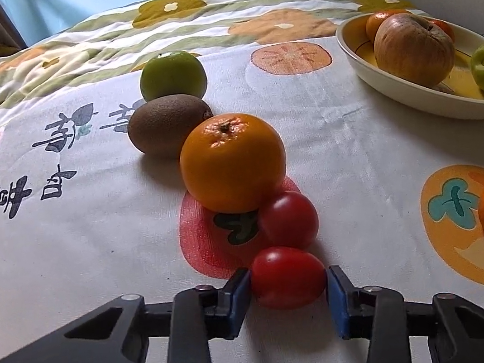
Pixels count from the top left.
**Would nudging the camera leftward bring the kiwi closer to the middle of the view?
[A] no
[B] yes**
B

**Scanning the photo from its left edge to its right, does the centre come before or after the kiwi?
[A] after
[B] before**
A

